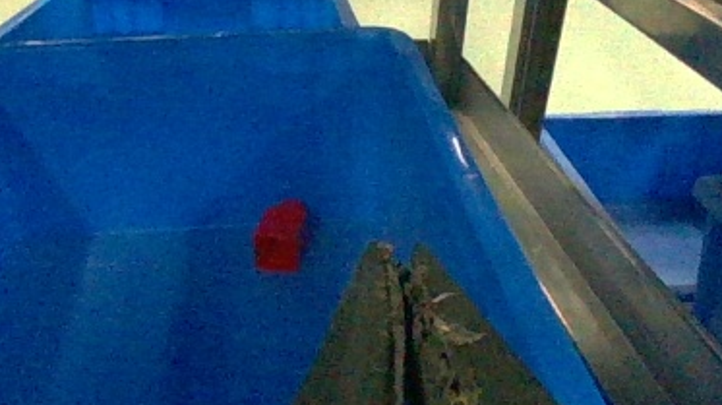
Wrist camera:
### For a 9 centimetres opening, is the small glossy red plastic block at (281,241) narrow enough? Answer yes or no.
Yes

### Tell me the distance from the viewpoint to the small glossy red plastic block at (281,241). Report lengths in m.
0.572 metres

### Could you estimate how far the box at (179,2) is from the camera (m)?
1.003 metres

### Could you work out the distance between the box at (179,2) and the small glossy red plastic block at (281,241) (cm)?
51.6 centimetres

